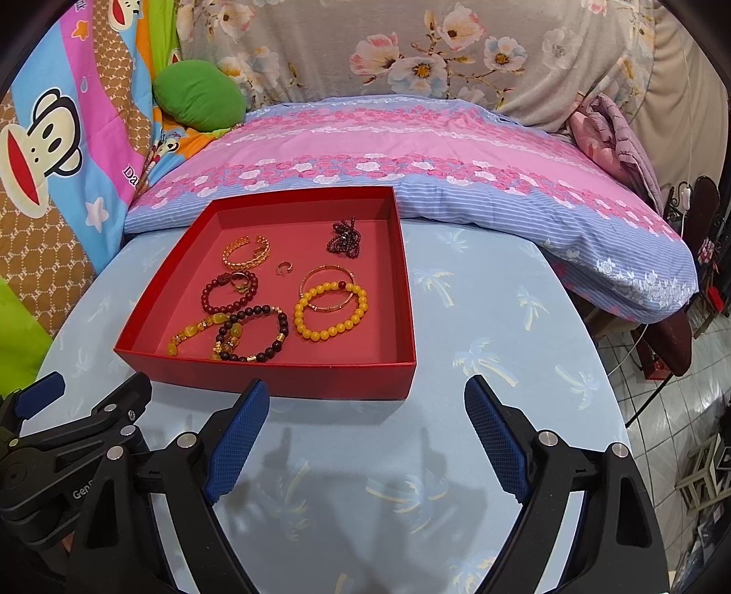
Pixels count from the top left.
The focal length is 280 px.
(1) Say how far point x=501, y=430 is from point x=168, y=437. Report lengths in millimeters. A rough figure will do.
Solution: 230 mm
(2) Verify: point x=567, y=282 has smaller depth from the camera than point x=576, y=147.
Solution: yes
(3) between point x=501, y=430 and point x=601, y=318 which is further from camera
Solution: point x=601, y=318
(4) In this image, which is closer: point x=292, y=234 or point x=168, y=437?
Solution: point x=168, y=437
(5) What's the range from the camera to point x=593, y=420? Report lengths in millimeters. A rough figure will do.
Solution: 166 mm
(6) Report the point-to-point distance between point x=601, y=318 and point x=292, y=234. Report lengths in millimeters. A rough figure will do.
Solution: 592 mm
